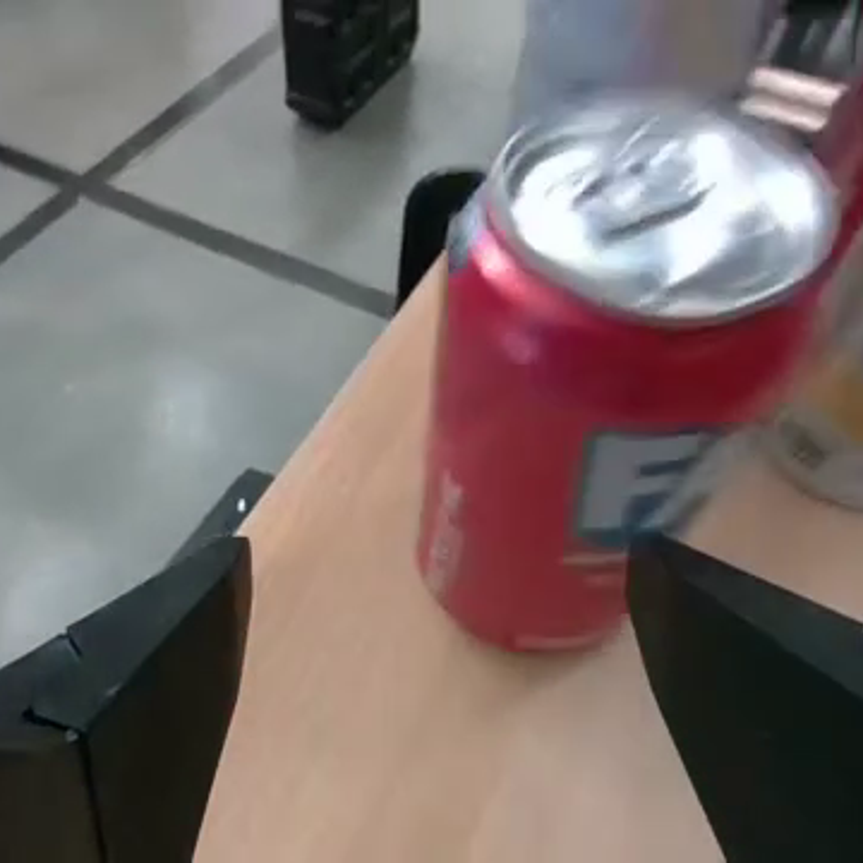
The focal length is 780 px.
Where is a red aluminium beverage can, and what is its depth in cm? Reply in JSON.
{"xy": [641, 231], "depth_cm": 11.2}
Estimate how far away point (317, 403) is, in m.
1.560
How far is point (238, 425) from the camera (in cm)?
152.1
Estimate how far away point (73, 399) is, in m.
1.548
